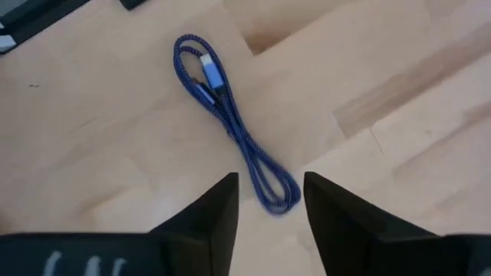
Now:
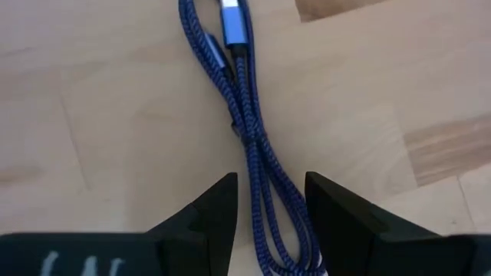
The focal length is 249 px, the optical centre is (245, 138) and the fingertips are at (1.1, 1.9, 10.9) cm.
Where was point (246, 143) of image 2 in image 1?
[238, 142]
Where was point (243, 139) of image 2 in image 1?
[236, 140]
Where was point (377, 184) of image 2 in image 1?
[320, 145]
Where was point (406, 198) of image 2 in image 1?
[340, 148]
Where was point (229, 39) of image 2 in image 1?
[212, 85]
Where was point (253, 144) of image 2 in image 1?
[242, 142]
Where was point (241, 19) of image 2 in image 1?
[217, 70]
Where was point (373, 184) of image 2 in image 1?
[318, 145]
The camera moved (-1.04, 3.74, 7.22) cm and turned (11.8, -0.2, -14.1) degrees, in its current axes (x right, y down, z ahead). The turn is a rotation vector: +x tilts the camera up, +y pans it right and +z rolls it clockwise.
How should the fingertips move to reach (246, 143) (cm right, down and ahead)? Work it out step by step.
Match in image 1: (238, 142)
Lens distortion: small
Without the rotation = (238, 142) rotated by (-11.8, 0.2, 14.1) degrees = (232, 192)
Parallax in y = 192 - 143 = 49 px
Pixels from centre = 192 - 138 = 54 px
Depth = (focal length * move down - pixels from centre * move ahead) / parallax = (249 * 3.74 - 54 * 7.22) / 49 = (931.26 - 389.88) / 49 = 541.38 / 49 = 11.0 cm
Right of the camera = (x - centre x) * depth / focal length = (246 - 245) * 11.0 / 249 = 0.0 cm
Down from the camera = (y - centre y) * depth / focal length = (143 - 138) * 11.0 / 249 = 0.2 cm
From the fingertips = (right, down, depth) - fingertips = (0.0, 0.2, 11.0) - (1.1, 1.9, 10.9) = (-1.1, -1.7, 0.1) cm
Between the fingers? maybe
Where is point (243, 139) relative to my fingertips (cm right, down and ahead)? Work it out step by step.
Match in image 1: (236, 140)
Lens distortion: small
Without the rotation = (236, 140) rotated by (-11.8, 0.2, 14.1) degrees = (230, 189)
Parallax in y = 189 - 139 = 50 px
Pixels from centre = 189 - 138 = 51 px
Depth = (focal length * move down - pixels from centre * move ahead) / parallax = (249 * 3.74 - 51 * 7.22) / 50 = (931.26 - 368.22) / 50 = 563.04 / 50 = 11.3 cm
Right of the camera = (x - centre x) * depth / focal length = (243 - 245) * 11.3 / 249 = -0.1 cm
Down from the camera = (y - centre y) * depth / focal length = (139 - 138) * 11.3 / 249 = 0.0 cm
From the fingertips = (right, down, depth) - fingertips = (-0.1, 0.0, 11.3) - (1.1, 1.9, 10.9) = (-1.2, -1.9, 0.4) cm
Between the fingers? maybe
